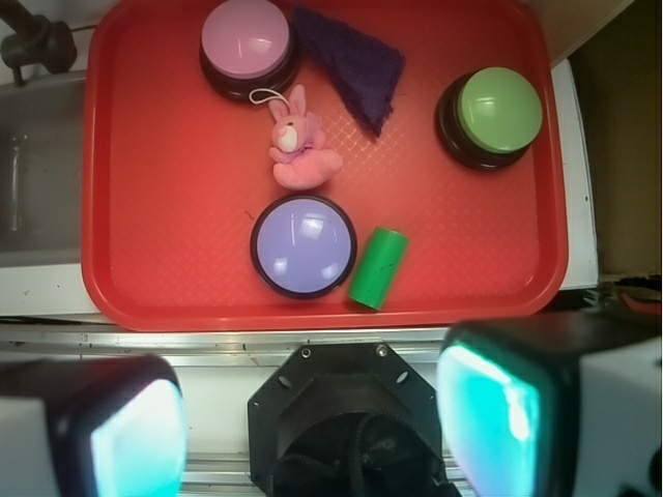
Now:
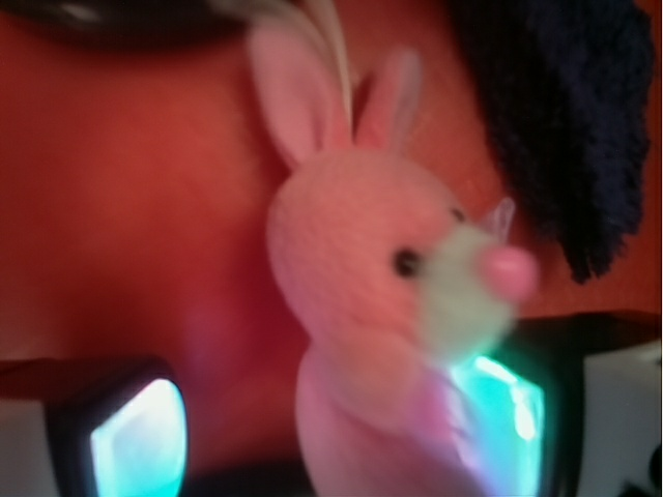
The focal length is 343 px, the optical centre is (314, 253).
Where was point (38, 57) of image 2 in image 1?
[240, 111]
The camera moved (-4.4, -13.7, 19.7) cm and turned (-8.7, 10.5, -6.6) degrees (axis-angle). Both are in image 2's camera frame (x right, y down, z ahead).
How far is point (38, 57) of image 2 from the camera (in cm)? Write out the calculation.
In image 1: (240, 111)
Lens distortion: too large to triangulate
Depth by eye ~ 6.0 cm
